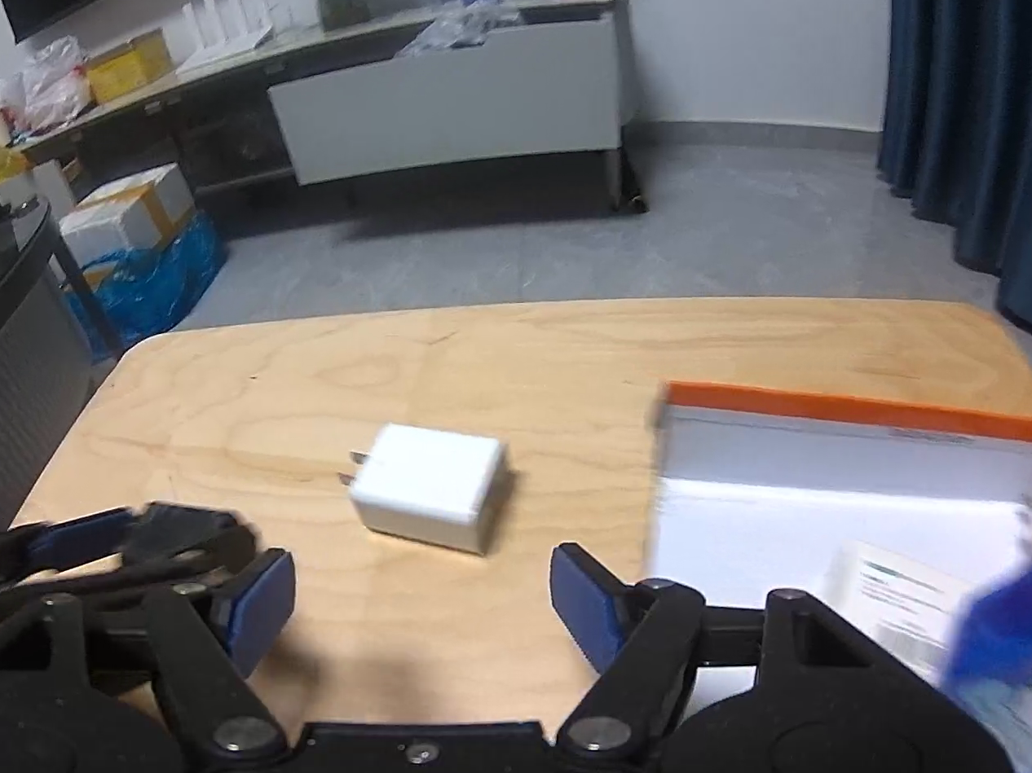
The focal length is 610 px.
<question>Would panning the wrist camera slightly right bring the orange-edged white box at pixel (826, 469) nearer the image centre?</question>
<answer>Yes</answer>
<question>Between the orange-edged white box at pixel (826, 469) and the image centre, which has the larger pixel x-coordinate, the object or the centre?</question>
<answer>The object</answer>
